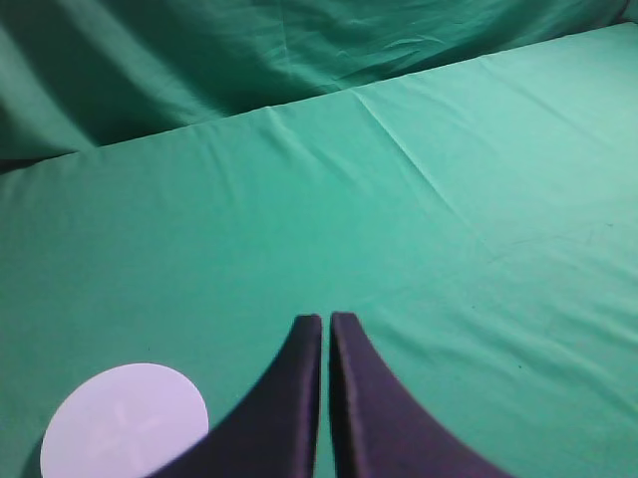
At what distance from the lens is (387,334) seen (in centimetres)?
43.9

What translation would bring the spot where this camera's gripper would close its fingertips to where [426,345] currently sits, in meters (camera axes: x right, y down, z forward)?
(0.091, 0.075, 0.309)

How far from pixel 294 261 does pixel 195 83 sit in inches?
13.22

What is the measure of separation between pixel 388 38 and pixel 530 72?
8.76 inches

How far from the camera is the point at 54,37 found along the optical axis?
0.58 meters

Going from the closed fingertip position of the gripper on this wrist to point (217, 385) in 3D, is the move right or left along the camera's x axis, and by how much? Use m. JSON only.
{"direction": "left", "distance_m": 0.087}

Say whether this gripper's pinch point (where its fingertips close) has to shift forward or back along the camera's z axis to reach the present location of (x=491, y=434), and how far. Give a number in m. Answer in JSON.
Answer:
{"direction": "forward", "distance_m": 0.253}

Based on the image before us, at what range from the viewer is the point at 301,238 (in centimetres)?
52.7

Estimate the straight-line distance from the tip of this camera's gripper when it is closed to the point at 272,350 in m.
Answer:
0.33

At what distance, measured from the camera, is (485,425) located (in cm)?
37.8

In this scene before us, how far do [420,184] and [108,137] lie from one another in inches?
17.03

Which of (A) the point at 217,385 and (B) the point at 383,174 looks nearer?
(A) the point at 217,385

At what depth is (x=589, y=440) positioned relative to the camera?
0.37 meters

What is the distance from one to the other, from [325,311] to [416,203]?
0.18m

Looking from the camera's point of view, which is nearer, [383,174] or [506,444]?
[506,444]

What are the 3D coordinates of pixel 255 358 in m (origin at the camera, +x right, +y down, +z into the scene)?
(-0.055, 0.118, 0.428)

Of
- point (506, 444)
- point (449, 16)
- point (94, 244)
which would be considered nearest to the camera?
point (506, 444)

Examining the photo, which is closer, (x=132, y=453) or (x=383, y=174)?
(x=132, y=453)

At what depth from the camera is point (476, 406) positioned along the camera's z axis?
0.39 m

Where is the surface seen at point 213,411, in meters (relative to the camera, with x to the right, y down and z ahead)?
(-0.085, 0.152, 0.396)

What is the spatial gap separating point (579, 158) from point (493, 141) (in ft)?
0.33

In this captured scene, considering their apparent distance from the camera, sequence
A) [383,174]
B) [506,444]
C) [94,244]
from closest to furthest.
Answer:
[506,444], [94,244], [383,174]

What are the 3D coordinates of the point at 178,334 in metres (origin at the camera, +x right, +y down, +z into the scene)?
(-0.128, 0.102, 0.449)

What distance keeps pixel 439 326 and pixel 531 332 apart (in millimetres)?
79

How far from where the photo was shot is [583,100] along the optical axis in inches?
27.20

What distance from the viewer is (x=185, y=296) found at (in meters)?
0.48

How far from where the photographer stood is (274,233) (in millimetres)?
535
